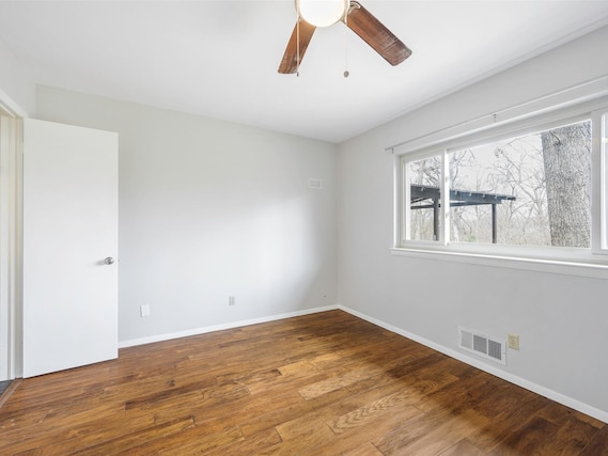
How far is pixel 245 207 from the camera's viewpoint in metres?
3.34

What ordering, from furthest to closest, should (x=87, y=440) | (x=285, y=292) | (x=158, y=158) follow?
(x=285, y=292)
(x=158, y=158)
(x=87, y=440)

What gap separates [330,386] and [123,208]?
2.51 meters

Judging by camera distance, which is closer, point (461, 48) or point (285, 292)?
point (461, 48)

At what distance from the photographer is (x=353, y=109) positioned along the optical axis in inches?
113

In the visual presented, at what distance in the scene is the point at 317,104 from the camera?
2.76 metres

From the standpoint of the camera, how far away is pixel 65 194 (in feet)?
7.51

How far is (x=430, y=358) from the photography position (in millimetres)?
2439

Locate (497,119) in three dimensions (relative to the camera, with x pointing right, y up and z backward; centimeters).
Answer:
(154, 87, -213)

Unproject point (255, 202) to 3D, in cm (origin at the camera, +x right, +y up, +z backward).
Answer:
(-60, 32, -341)

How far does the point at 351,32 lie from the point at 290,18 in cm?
40

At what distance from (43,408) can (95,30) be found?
2484mm

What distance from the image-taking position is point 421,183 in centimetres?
299

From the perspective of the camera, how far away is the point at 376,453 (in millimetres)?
1427

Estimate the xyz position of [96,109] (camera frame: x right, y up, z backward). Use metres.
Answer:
(-1.97, 1.13, -2.63)

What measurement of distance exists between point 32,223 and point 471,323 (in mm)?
3681

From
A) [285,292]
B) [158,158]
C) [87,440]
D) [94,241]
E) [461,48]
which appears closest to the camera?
[87,440]

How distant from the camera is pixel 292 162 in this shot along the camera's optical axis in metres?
3.67

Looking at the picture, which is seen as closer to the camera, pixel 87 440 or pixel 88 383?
pixel 87 440

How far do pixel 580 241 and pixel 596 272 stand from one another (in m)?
0.31

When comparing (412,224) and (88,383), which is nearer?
(88,383)

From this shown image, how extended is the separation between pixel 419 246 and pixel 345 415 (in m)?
1.88

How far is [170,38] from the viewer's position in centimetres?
185
